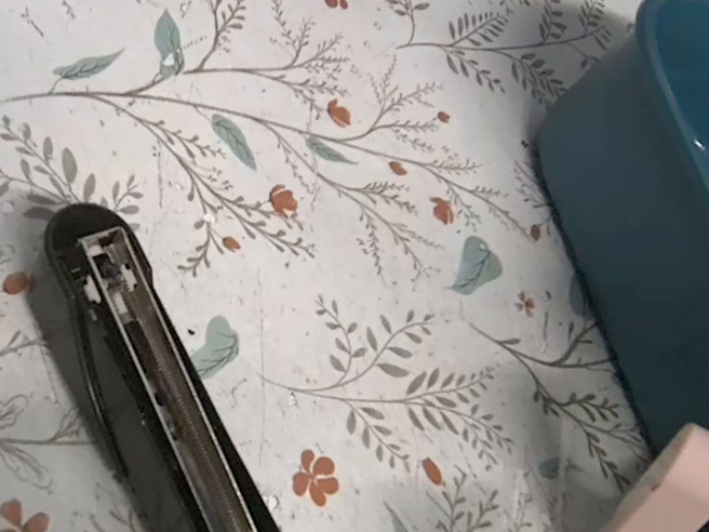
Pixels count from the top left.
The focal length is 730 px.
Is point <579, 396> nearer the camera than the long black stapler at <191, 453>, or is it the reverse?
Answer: The long black stapler at <191, 453>
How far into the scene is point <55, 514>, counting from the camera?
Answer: ~0.173 metres
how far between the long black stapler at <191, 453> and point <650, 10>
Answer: ~0.254 metres
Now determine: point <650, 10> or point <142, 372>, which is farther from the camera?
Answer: Point <650, 10>
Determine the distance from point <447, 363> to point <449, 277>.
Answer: ~0.035 metres
